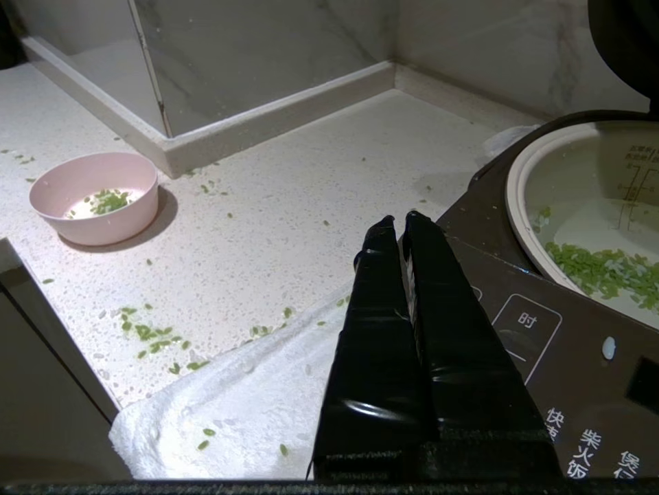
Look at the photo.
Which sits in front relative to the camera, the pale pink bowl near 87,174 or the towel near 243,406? the towel
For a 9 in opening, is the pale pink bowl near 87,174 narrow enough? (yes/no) yes
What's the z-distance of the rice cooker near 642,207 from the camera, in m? about 0.359 m
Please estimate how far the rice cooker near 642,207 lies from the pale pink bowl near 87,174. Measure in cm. about 55.1 cm
